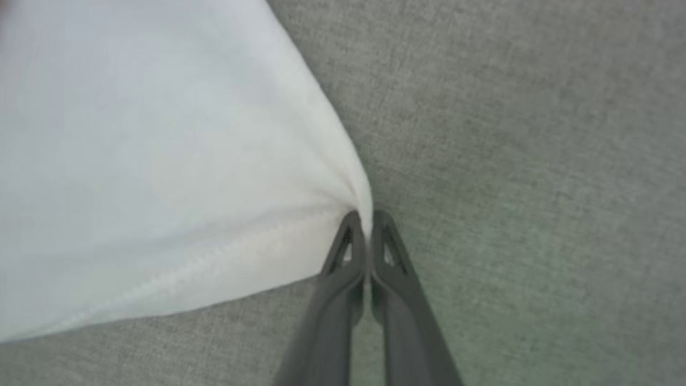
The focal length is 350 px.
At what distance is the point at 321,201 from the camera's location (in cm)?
9.6

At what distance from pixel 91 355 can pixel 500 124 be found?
0.136 meters

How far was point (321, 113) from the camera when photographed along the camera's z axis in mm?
93

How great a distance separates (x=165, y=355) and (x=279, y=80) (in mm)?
85

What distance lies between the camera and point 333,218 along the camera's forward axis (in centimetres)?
9.7

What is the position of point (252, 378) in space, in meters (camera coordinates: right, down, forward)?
(-0.027, 0.055, 0.102)

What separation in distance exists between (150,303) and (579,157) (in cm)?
13.2

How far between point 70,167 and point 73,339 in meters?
0.050

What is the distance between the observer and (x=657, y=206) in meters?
0.099

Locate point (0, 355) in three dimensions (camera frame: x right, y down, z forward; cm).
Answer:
(-10.4, 4.9, 10.3)

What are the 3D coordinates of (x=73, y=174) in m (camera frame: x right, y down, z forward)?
(-0.074, -0.005, 0.097)

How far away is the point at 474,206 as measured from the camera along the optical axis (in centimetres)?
9.8

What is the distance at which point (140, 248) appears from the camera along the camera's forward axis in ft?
0.324

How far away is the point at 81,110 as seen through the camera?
0.315ft

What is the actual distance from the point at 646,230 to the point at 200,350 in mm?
140

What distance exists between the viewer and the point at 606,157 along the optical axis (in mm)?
98

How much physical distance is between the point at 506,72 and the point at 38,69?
0.129 m

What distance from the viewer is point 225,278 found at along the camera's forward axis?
0.099 metres
